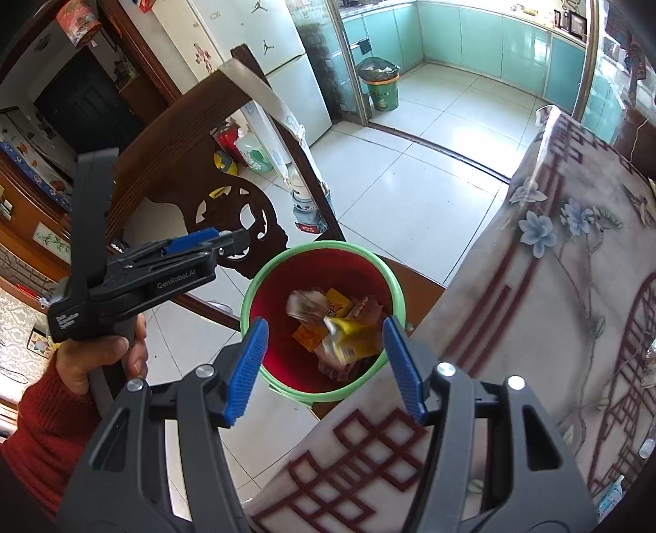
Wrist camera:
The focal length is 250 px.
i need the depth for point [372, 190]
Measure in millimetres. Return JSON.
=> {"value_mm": 1266}
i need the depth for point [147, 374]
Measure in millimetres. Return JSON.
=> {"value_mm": 1130}
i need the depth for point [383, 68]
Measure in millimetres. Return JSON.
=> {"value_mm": 1347}
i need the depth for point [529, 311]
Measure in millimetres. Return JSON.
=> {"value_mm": 193}
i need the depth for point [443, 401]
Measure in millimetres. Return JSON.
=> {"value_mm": 61}
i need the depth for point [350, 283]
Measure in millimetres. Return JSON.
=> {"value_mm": 473}
